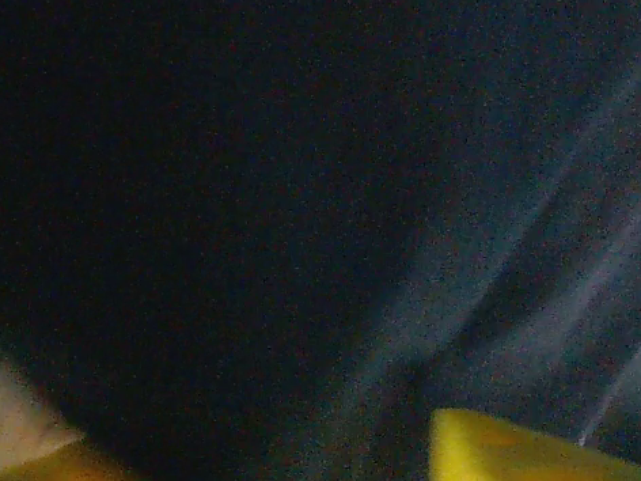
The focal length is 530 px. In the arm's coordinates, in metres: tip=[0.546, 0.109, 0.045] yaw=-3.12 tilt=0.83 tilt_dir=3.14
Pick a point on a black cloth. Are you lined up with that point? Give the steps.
Black cloth: pixel (280, 190)
Going straight down, the gripper lands at: (244, 373)
Error right in the picture ≈ 0.014 m
Error up in the picture ≈ 0.036 m
Picture right, in the arm's axes = (cos(yaw), sin(yaw)) = (cos(-3.12), sin(-3.12)) = (-1.000, -0.022)
Picture up, in the arm's axes = (-sin(yaw), cos(yaw)) = (0.022, -1.000)
Move = error right × picture right + error up × picture up = 0.014 × (-1.000, -0.022) + 0.036 × (0.022, -1.000) = (-0.013, -0.036) m
New position = tip + move = (0.546, 0.109) + (-0.013, -0.036) = (0.533, 0.073) m
Length of the move = √((-0.013)² + (-0.036)²) = 0.038 m
Lined up (within 0.02 m)? 0.038 ≥ 0.02, so no
